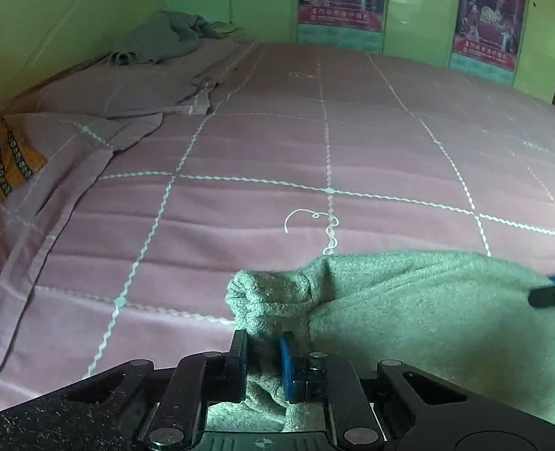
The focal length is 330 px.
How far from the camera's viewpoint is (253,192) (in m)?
0.32

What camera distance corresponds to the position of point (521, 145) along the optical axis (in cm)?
45.5

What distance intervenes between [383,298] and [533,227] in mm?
251

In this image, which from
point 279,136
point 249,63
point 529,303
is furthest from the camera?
point 249,63

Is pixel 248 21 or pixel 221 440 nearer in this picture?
pixel 221 440

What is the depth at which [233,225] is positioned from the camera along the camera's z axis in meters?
0.29

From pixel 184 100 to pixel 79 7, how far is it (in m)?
0.60

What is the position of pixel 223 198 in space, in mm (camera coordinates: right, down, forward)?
(-51, -26, 315)

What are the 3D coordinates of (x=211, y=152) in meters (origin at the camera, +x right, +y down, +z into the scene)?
(-0.076, -0.086, 0.378)

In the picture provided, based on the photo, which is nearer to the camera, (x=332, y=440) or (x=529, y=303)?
(x=332, y=440)

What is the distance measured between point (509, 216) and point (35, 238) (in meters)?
0.49

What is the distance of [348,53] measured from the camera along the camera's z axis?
850 millimetres

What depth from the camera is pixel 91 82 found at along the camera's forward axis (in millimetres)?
505

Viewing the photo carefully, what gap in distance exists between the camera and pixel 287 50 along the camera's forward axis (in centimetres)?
82.9

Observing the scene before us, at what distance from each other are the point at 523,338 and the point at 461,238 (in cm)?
12.7

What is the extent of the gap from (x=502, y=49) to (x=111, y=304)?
1976 mm

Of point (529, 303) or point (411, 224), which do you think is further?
point (411, 224)

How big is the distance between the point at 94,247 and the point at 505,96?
3.199 ft

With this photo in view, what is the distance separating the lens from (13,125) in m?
0.30

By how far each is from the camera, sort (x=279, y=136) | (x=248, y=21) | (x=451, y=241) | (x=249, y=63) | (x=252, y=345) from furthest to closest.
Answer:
(x=248, y=21)
(x=249, y=63)
(x=279, y=136)
(x=451, y=241)
(x=252, y=345)

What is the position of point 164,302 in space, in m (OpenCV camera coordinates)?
(-0.082, 0.055, 0.229)

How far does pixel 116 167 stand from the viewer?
0.36 m

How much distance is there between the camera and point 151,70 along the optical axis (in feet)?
1.89
